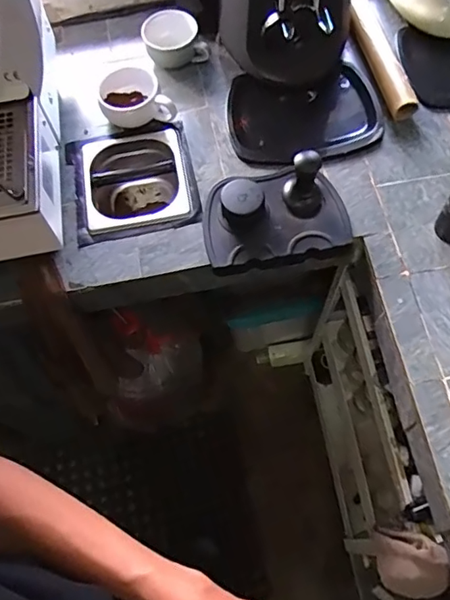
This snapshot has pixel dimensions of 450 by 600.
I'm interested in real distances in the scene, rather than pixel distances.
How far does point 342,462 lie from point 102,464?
0.644m

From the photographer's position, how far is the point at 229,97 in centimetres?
85.0

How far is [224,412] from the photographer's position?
4.968ft

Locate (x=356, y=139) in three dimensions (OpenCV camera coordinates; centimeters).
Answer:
(20.6, -25.3, 80.8)

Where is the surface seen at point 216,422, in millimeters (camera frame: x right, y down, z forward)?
(-24, 351, 1501)

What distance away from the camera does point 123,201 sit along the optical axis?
0.913 metres

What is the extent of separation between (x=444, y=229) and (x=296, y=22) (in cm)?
36.7

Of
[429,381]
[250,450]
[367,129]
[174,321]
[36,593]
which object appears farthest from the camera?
[250,450]

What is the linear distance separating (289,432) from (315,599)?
1.355 feet

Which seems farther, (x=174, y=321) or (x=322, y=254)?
(x=174, y=321)

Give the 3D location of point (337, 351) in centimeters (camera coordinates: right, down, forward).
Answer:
(26.0, 11.8, 120.5)

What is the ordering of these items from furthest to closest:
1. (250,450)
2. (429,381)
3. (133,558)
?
(250,450)
(429,381)
(133,558)

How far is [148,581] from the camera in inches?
17.78

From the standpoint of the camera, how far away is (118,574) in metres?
0.453

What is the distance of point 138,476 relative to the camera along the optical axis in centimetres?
144.7

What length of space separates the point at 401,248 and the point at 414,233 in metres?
0.031

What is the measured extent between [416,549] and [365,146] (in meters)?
0.594

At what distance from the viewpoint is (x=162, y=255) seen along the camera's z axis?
74.5cm

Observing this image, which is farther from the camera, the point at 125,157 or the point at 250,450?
the point at 250,450

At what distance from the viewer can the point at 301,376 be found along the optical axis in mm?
1552

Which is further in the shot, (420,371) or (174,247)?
(174,247)

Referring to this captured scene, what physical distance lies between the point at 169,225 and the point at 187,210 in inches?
1.43

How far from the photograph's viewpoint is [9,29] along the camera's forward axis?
58.4 cm
